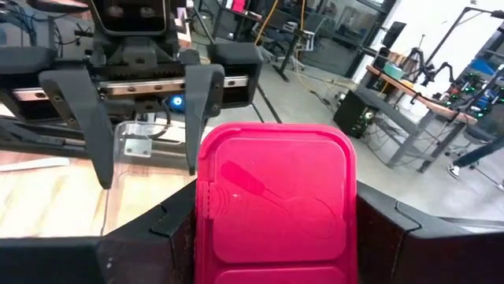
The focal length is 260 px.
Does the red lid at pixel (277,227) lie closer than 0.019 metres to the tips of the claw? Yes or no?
No.
